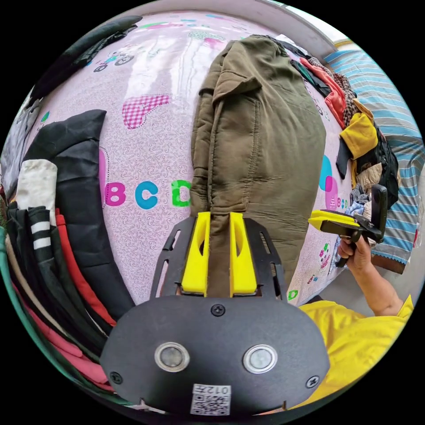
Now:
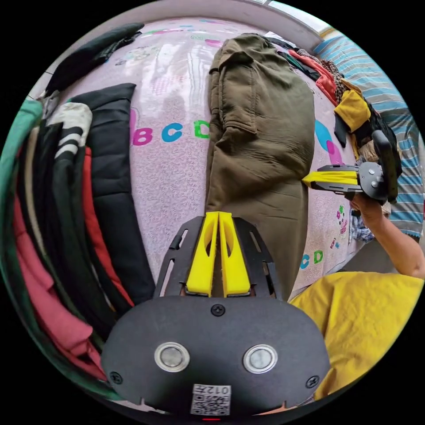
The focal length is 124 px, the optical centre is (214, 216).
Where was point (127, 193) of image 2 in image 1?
[109, 263]
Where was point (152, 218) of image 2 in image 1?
[136, 280]
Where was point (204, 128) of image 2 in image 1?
[184, 191]
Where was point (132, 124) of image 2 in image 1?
[102, 175]
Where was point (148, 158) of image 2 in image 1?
[124, 223]
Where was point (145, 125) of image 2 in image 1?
[117, 178]
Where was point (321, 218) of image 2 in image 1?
[302, 263]
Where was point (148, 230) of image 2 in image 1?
[135, 289]
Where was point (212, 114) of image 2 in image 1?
[195, 176]
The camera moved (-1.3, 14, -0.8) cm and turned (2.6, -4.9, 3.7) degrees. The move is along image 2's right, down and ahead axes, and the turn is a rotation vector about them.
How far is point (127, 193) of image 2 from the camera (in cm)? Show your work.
Same point in image 1: (109, 263)
Lens distortion: too large to triangulate
Depth by eye: about 18.0 cm
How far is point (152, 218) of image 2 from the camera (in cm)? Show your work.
Same point in image 1: (136, 280)
Lens distortion: too large to triangulate
Depth by eye: about 20.6 cm
